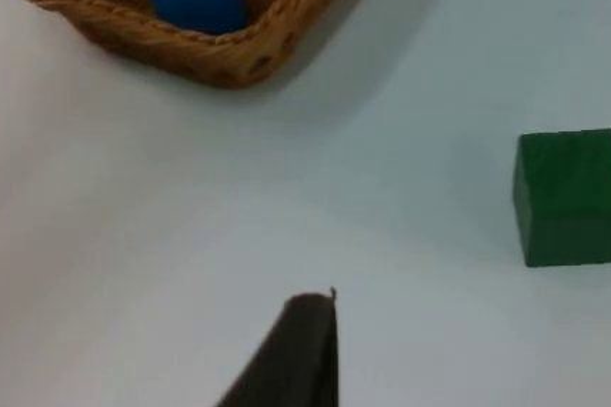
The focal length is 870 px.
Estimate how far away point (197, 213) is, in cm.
47.7
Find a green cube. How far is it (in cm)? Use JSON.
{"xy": [573, 190], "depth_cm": 41.0}
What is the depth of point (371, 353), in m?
0.417
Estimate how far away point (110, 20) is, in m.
0.492
